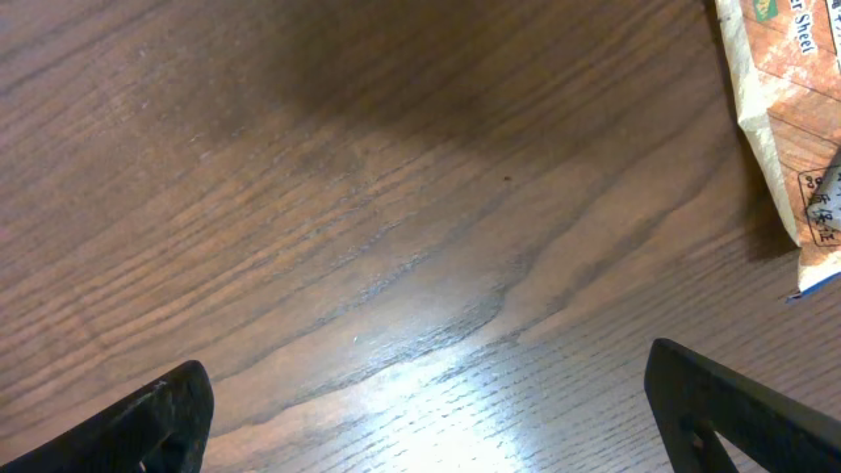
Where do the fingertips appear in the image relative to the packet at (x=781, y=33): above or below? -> The fingertips appear below the packet at (x=781, y=33) in the image.
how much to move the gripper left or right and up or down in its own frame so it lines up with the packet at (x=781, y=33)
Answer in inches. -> Move 4.9 in to the right and 2.9 in up.
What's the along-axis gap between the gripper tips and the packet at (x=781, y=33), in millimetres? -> 89 mm along the approach axis.
